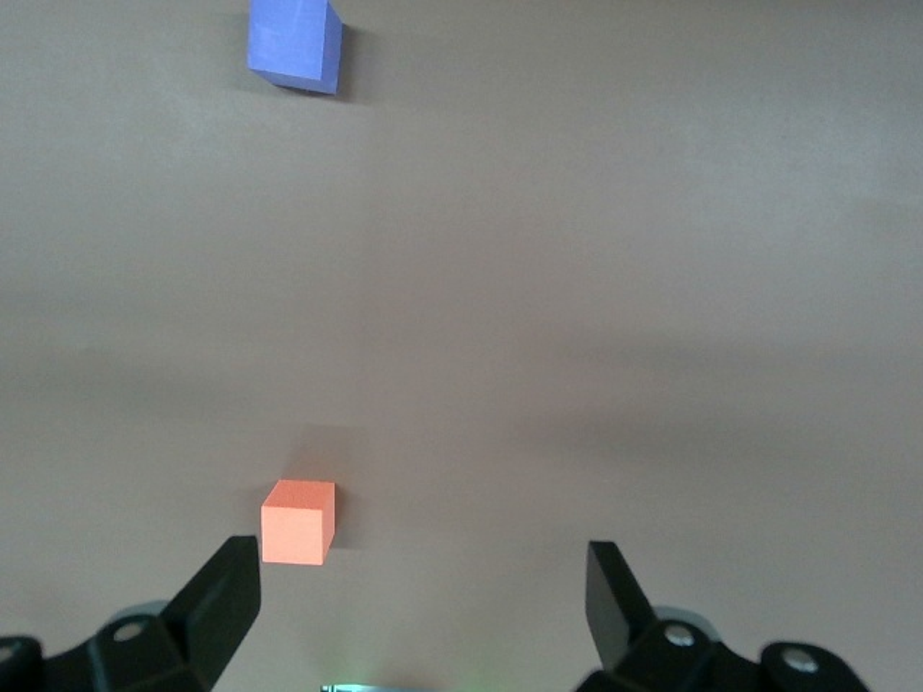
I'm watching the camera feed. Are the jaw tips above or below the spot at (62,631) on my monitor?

In the image, the jaw tips are above the spot at (62,631).

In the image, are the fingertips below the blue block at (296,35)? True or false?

True.

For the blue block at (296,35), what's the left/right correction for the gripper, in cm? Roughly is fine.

My estimate is 12 centimeters left.

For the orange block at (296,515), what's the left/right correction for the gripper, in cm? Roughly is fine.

My estimate is 15 centimeters left.

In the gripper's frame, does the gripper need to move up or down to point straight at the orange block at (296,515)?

Move down.

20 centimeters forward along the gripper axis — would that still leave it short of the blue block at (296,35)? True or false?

True.

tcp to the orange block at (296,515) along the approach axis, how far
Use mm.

368 millimeters in the pointing direction.

